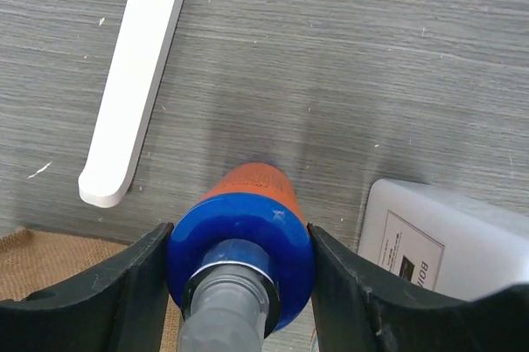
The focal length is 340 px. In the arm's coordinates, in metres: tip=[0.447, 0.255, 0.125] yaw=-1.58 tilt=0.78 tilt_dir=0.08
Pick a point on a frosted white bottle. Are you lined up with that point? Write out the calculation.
Frosted white bottle: pixel (460, 247)
Going straight down, the gripper lands at: (239, 231)
Error right in the picture ≈ 0.085 m
Error up in the picture ≈ -0.002 m
Picture right, in the arm's axes = (cos(yaw), sin(yaw)) = (cos(-1.58), sin(-1.58)) = (-0.009, -1.000)
Picture up, in the arm's axes = (-sin(yaw), cos(yaw)) = (1.000, -0.009)
Move = error right × picture right + error up × picture up = 0.085 × (-0.009, -1.000) + (-0.002) × (1.000, -0.009) = (-0.003, -0.085) m
Goal = tip + move = (0.447, 0.255) + (-0.003, -0.085) = (0.444, 0.170) m
Length of the move = √((-0.003)² + (-0.085)²) = 0.085 m
Lined up (within 0.02 m)? 0.085 ≥ 0.02, so no
